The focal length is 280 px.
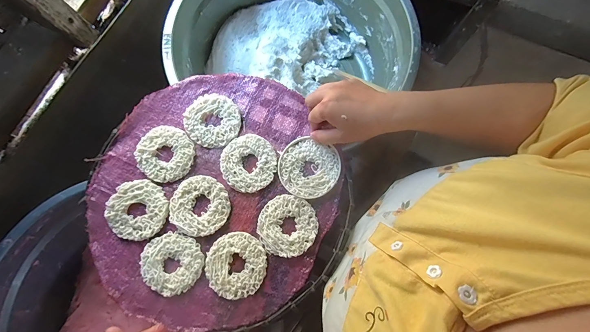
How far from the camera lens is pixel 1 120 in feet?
1.54

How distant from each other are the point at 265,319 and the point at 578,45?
2.530ft

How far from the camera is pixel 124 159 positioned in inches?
15.97

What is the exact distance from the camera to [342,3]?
0.58 metres

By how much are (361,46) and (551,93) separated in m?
0.39

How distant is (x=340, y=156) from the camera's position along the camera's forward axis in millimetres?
398

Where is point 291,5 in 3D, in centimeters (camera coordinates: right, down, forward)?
(-0.6, -33.9, 60.0)

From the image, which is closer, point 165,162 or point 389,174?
point 165,162

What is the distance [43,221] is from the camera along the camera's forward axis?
0.41 m

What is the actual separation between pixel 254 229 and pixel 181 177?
12.9cm

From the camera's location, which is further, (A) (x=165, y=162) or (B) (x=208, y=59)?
(B) (x=208, y=59)

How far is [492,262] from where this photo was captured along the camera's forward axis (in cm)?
21.2

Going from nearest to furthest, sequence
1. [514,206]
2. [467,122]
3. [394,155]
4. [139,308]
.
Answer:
[514,206] < [467,122] < [139,308] < [394,155]

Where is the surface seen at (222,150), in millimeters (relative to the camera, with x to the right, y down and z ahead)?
(-105, -22, 410)

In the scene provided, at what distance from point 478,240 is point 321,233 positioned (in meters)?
0.20

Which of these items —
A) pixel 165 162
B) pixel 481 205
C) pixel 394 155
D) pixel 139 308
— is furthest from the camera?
pixel 394 155

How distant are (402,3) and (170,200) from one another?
1.587 feet

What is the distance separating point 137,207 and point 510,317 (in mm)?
418

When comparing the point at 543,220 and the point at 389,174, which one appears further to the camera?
the point at 389,174

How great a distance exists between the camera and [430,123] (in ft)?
1.08

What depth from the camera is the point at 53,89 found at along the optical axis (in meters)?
0.61

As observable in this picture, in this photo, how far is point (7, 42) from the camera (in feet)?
1.59

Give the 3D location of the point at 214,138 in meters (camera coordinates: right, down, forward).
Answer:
(-0.117, -0.041, 0.412)
